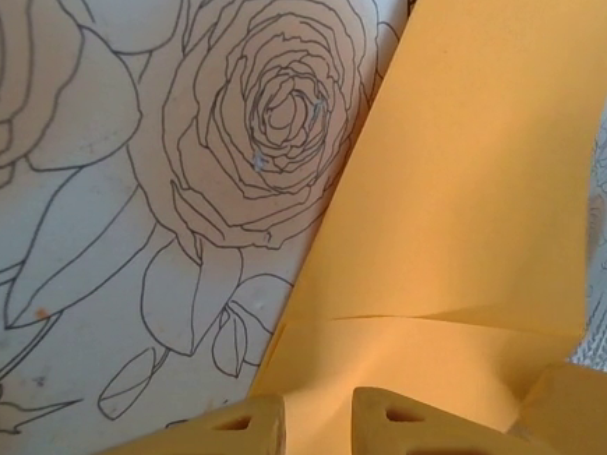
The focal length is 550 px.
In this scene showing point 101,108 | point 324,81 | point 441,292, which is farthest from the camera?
point 441,292

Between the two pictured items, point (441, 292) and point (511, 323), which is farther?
point (511, 323)

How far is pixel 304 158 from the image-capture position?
79 millimetres

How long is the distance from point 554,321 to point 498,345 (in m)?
0.034

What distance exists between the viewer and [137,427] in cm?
7.4

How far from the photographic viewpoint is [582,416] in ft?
0.378

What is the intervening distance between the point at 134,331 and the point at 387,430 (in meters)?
0.036

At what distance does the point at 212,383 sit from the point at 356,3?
58mm

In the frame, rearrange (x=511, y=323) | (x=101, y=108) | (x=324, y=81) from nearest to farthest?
(x=101, y=108), (x=324, y=81), (x=511, y=323)

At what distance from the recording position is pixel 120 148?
59 millimetres

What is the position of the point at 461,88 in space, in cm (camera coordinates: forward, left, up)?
(9.9, -2.9, 2.5)

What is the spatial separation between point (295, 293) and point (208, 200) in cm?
2.5

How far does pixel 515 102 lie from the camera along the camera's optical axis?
0.115m

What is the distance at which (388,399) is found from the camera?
8.5cm

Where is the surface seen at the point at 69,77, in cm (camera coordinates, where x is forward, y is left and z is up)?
(5.3, 2.3, 1.5)

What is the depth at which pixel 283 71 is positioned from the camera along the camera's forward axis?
0.232ft

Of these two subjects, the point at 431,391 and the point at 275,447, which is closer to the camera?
the point at 275,447

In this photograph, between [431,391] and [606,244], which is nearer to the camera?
[431,391]

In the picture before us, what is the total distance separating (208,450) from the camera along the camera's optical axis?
0.072 metres

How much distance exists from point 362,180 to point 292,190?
0.015 m

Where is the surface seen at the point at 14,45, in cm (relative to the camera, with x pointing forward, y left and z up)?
(4.9, 2.6, 1.6)

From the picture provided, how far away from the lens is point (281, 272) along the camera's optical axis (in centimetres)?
8.4
